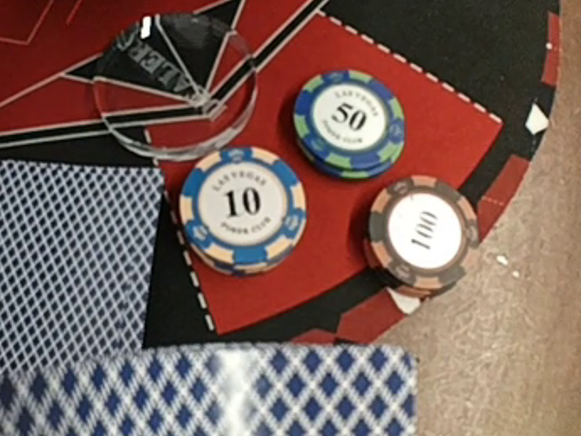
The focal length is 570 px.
> What's the range from the camera to point 9,90, in inches?
around 7.8 inches
> Depth estimate for point 201,197, please. [inches]
around 7.0 inches
> Need to know the nearer one: point 268,337 or point 492,91.
point 268,337
> Estimate how far from the lens point 437,421 is. [inches]
around 7.0 inches
> whats closer to the camera point 120,103 or point 236,376
point 236,376
> What is the direct line distance between point 120,103 and point 9,90, in inches?
around 1.9 inches
